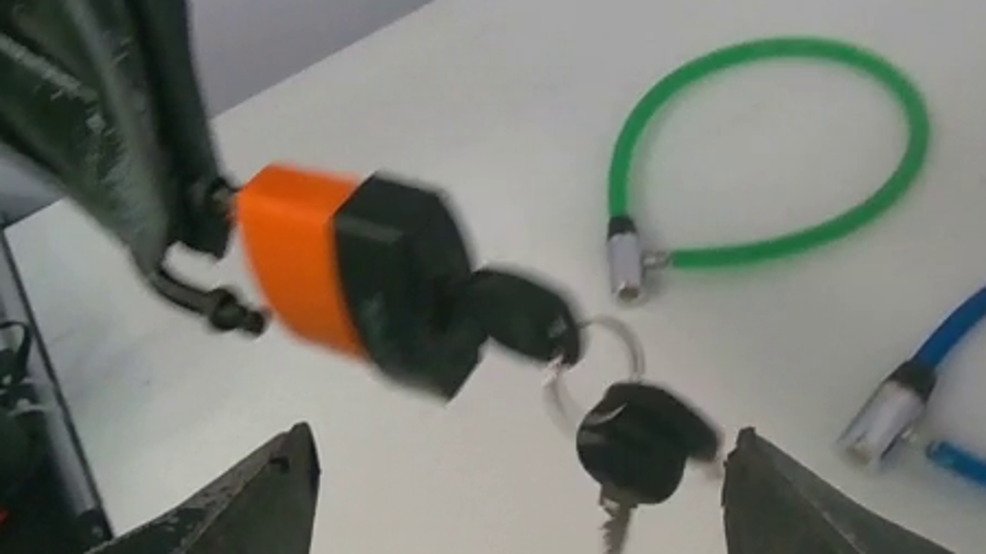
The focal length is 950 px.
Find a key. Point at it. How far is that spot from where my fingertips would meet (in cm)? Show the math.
Where the fingertips would meet: at (521, 454), depth ≈ 14.9 cm
Key: at (513, 303), depth ≈ 16.4 cm
Ahead = object depth - fingertip depth = 16.4 - 14.9 = 1.5 cm
Right of the fingertips ≈ -0.1 cm
Down from the fingertips ≈ -2.4 cm
Distance = √(ahead² + right² + down²) = √(1.5² + (-0.1)² + (-2.4)²) = 2.8 cm
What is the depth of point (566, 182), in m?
0.622
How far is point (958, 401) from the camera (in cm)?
46.6
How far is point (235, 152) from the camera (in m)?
0.716
